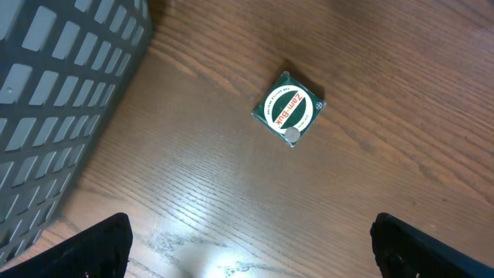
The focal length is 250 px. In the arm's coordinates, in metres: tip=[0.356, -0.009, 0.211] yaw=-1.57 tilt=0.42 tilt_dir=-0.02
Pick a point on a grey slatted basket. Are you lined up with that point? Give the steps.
Grey slatted basket: at (74, 42)
Where the gripper would land: (246, 160)
Error right in the image ≈ -0.122 m
Error up in the image ≈ 0.098 m
Image right, in the arm's axes = (cos(yaw), sin(yaw)) = (cos(-1.57), sin(-1.57)) = (0.001, -1.000)
Image up, in the arm's axes = (-sin(yaw), cos(yaw)) = (1.000, 0.001)
Move = error right · image right + error up · image up = -0.122 · (0.001, -1.000) + 0.098 · (1.000, 0.001) = (0.098, 0.122) m
Goal = tip + move = (0.356, -0.009) + (0.098, 0.122) = (0.454, 0.113) m
Length of the move = √(0.098² + 0.122²) = 0.156 m
Lined up (within 0.02 m)? 0.156 ≥ 0.02, so no
